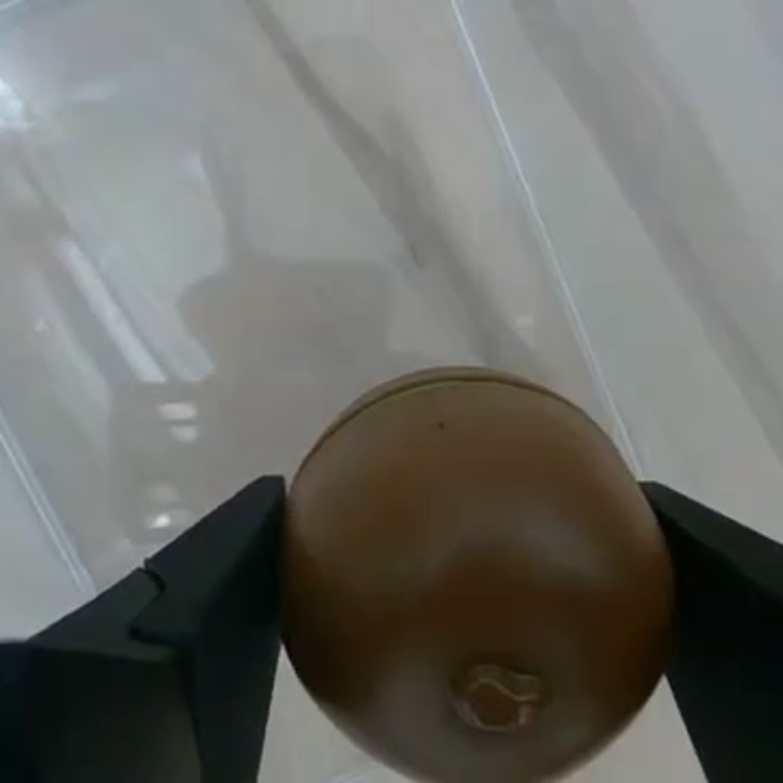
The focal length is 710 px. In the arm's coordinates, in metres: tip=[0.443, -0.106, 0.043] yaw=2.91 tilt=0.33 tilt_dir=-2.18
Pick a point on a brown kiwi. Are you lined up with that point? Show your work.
Brown kiwi: at (475, 566)
Going straight down, the gripper lands at: (479, 522)
Offset right in the image ≈ -0.007 m
Offset up in the image ≈ 0.003 m
Image right, in the arm's axes = (cos(yaw), sin(yaw)) = (cos(2.91), sin(2.91)) = (-0.973, 0.230)
Image up, in the arm's axes = (-sin(yaw), cos(yaw)) = (-0.230, -0.973)
Move = offset right * image right + offset up * image up = -0.007 * (-0.973, 0.230) + 0.003 * (-0.230, -0.973) = (0.006, -0.005) m
New position = tip + move = (0.443, -0.106) + (0.006, -0.005) = (0.449, -0.111) m
Distance to move = sqrt(0.006^2 + (-0.005)^2) = 0.008 m
Lined up (within 0.02 m)? 0.008 < 0.02, so yes
